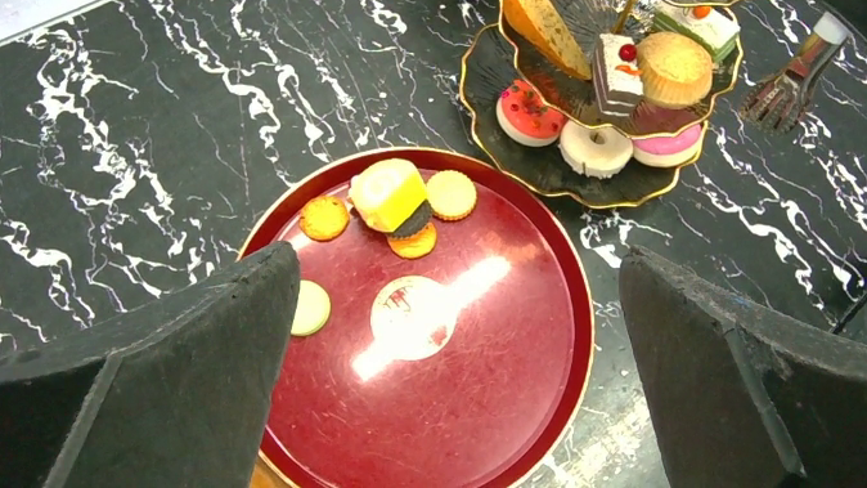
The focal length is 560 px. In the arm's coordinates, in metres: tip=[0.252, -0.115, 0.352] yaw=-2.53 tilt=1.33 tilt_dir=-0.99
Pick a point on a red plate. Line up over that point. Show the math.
Red plate: at (428, 392)
Where the gripper would land: (405, 387)
Error right in the picture: about 0.019 m
Error up in the picture: about -0.003 m
Picture right, in the arm's axes = (cos(yaw), sin(yaw)) = (cos(-2.53), sin(-2.53)) = (-0.819, -0.574)
Picture up, in the arm's axes = (-sin(yaw), cos(yaw)) = (0.574, -0.819)
Move = error right * picture right + error up * picture up = 0.019 * (-0.819, -0.574) + (-0.003) * (0.574, -0.819) = (-0.017, -0.008) m
New position = tip + move = (0.252, -0.115) + (-0.017, -0.008) = (0.235, -0.123) m
Distance to move = sqrt((-0.017)^2 + (-0.008)^2) = 0.019 m
Already lined up (within 0.02 m)? 0.019 < 0.02, so yes
